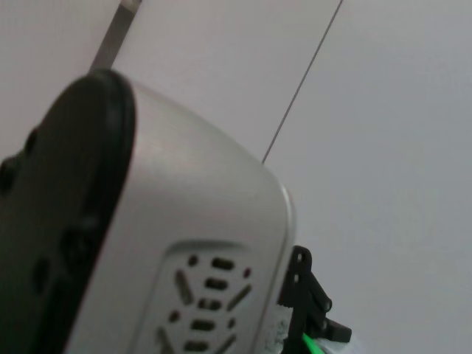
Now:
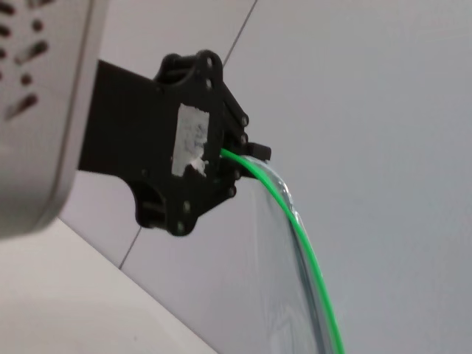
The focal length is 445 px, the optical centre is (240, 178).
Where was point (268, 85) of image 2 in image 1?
[318, 156]
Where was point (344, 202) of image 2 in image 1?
[403, 276]
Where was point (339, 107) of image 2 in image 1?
[392, 178]
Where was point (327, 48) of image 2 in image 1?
[376, 120]
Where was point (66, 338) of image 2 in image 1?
out of view
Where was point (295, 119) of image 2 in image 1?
[347, 190]
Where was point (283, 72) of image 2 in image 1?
[333, 144]
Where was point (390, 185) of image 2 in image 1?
[452, 260]
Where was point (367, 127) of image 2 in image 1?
[423, 199]
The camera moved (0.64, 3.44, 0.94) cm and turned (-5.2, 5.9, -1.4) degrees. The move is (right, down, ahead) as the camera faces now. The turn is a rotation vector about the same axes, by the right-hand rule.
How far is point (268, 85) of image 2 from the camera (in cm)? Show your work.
In image 1: (318, 156)
Lens distortion: small
With the camera's turn undone = (318, 156) rotated by (5.2, -5.9, 1.4) degrees = (273, 117)
Shift in y = 117 − 85 = 32 px
Pixels from centre = 117 − 178 = -61 px
Depth = (focal length × move down − pixels from centre × move ahead) ÷ shift = (445 × 3.44 − (-61) × 0.94) ÷ 32 = (1530.8 − (-57.34)) ÷ 32 = 1588.14 ÷ 32 = 49.6 cm
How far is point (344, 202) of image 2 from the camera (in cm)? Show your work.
In image 1: (403, 276)
Lens distortion: small
With the camera's turn undone = (403, 276) rotated by (5.2, -5.9, 1.4) degrees = (349, 235)
Shift in y = 235 − 202 = 33 px
Pixels from centre = 235 − 178 = 57 px
Depth = (focal length × move down − pixels from centre × move ahead) ÷ shift = (445 × 3.44 − 57 × 0.94) ÷ 33 = (1530.8 − 53.58) ÷ 33 = 1477.22 ÷ 33 = 44.8 cm
